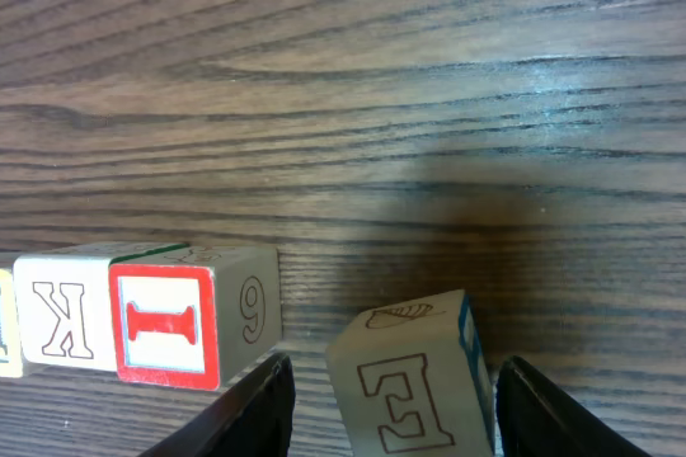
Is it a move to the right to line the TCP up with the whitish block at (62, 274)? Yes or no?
No.

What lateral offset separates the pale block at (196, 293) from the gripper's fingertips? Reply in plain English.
Estimate: 4.5 cm left.

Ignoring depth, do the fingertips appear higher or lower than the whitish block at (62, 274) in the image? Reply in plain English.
In the image, the fingertips appear lower than the whitish block at (62, 274).

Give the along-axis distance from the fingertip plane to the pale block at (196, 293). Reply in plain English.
The pale block at (196, 293) is 0.7 cm ahead.

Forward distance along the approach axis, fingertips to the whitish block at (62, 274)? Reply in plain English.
About 1.6 cm.

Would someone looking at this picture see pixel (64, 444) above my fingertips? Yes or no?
No.

